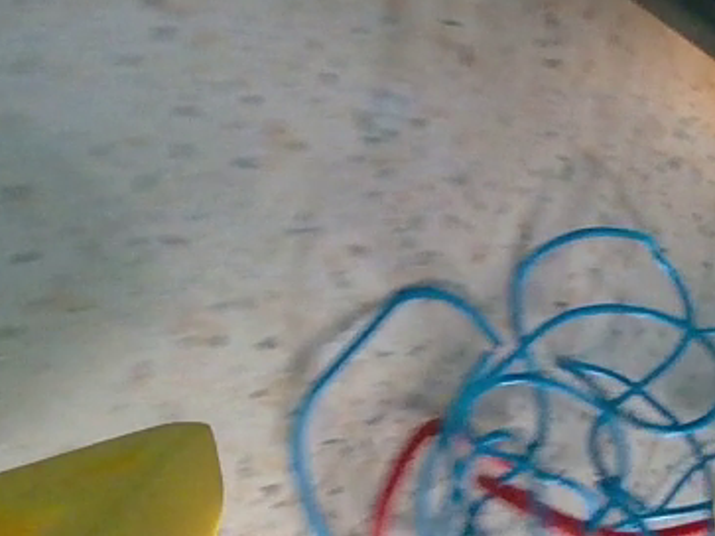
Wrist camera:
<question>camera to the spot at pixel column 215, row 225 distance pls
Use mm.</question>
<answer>116 mm</answer>
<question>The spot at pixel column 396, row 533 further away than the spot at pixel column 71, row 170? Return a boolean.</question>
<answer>true</answer>
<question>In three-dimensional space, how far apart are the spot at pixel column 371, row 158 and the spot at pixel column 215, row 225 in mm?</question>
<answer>28 mm</answer>
